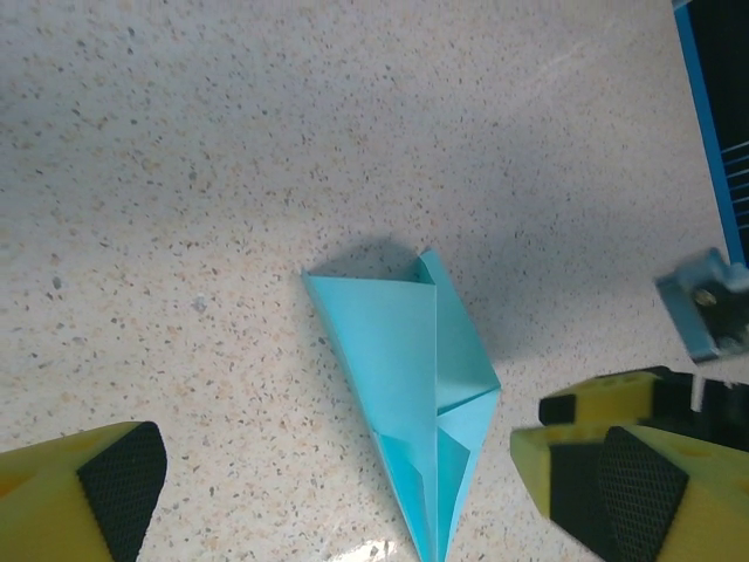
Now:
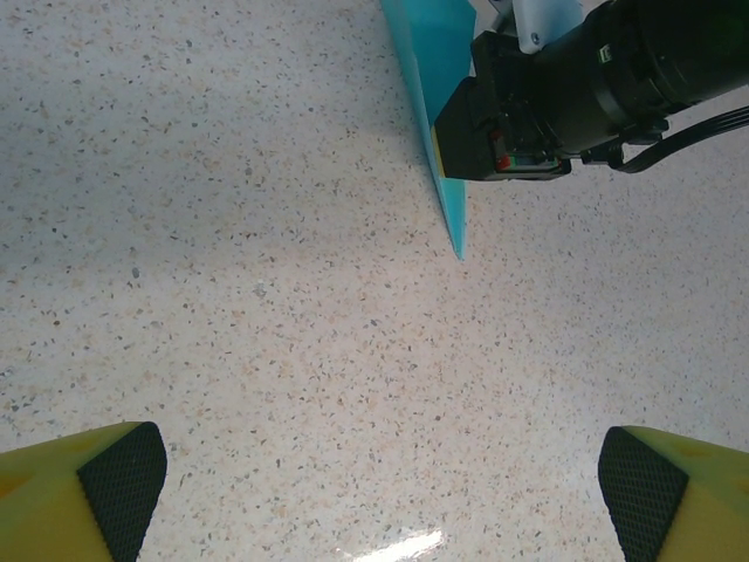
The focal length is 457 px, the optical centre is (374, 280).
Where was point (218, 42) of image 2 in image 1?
[165, 33]
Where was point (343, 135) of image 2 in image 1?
[298, 141]
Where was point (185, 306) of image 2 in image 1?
[114, 320]
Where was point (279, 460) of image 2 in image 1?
[212, 488]
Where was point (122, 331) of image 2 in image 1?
[37, 348]
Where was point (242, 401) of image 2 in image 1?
[174, 424]
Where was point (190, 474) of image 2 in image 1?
hidden
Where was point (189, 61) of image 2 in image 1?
[130, 51]
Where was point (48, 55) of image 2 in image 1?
out of view
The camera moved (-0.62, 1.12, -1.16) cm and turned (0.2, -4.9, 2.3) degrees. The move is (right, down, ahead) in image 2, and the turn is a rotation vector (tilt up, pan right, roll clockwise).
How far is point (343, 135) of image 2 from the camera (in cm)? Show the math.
In image 1: (298, 141)
Lens distortion: small
With the camera's turn undone = (298, 141) rotated by (-0.2, 4.9, -2.3) degrees = (332, 147)
Shift in y = 147 - 135 = 12 px
Pixels from centre = 147 - 280 = -133 px
Depth = (focal length × move down - pixels from centre × move ahead) / shift = (457 × 1.12 - (-133) × (-1.16)) / 12 = (511.84 - 154.28) / 12 = 357.56 / 12 = 29.8 cm
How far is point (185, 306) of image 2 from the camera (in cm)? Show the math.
In image 1: (114, 320)
Lens distortion: small
With the camera's turn undone = (114, 320) rotated by (-0.2, 4.9, -2.3) degrees = (165, 329)
Shift in y = 329 - 306 = 23 px
Pixels from centre = 329 - 280 = 49 px
Depth = (focal length × move down - pixels from centre × move ahead) / shift = (457 × 1.12 - 49 × (-1.16)) / 23 = (511.84 - (-56.84)) / 23 = 568.68 / 23 = 24.7 cm
